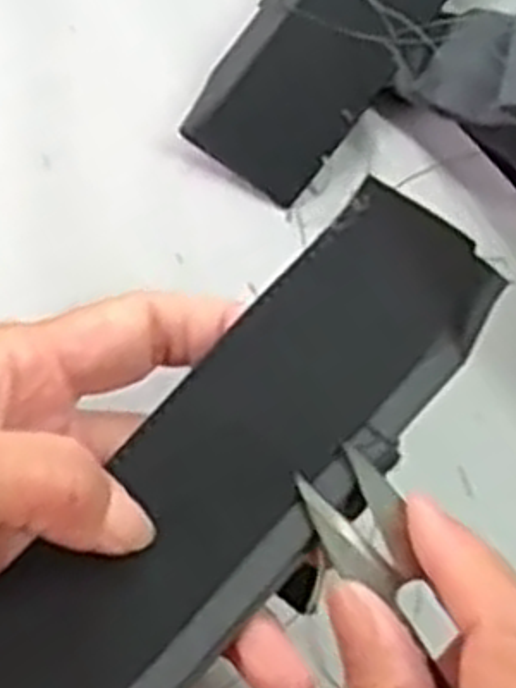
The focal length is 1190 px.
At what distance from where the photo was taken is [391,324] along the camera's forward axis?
0.282 m

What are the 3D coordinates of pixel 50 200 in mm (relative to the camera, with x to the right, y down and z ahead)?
(-66, -45, 369)

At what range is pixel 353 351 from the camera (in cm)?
27.9

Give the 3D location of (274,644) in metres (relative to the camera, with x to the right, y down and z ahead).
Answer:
(0.003, 0.064, 0.258)

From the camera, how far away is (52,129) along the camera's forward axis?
37.3 centimetres

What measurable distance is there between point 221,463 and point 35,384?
0.150ft

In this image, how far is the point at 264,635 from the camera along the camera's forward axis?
259 mm

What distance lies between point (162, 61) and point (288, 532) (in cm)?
18.0

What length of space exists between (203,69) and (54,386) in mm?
144

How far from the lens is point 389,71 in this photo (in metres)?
0.377

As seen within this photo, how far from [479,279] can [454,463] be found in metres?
0.084

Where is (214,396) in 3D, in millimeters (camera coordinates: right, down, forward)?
(-10, 12, 275)

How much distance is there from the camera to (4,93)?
0.374 m

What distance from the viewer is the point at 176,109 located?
0.371 metres

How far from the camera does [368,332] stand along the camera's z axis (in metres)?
0.281

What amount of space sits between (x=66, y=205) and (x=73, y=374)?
0.366 feet

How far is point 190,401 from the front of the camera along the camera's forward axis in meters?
0.275
